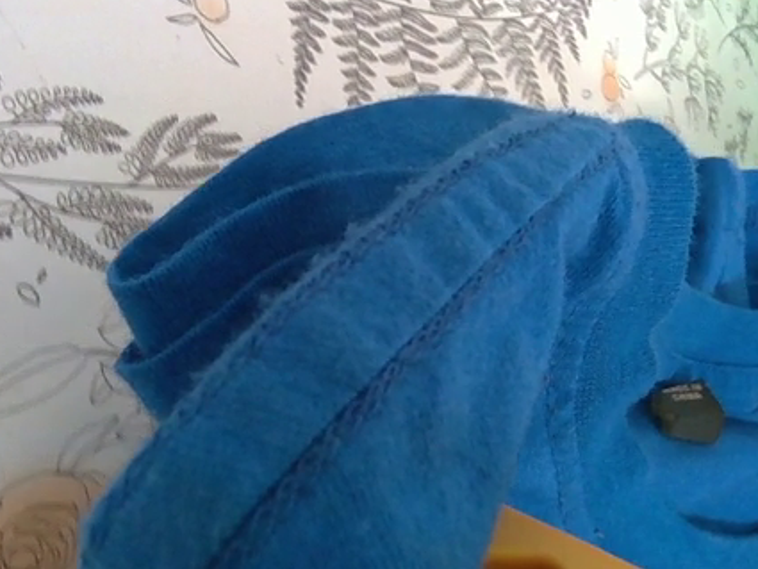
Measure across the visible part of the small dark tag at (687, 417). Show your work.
Actual size ≈ 1.3 cm
Edges: (687, 382), (687, 441)
Apparent size = 441 − 382 = 59 px
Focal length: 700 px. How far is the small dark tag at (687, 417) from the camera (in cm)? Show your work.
Distance from the camera = focal length × actual size / apparent size = 700 × 1.3 / 59 = 15.4 cm
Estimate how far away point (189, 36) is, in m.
0.15
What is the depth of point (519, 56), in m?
0.24
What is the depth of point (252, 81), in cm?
16.2
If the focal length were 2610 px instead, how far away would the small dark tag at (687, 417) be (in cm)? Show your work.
Distance from the camera = focal length × actual size / apparent size = 2610 × 1.3 / 59 = 57.5 cm
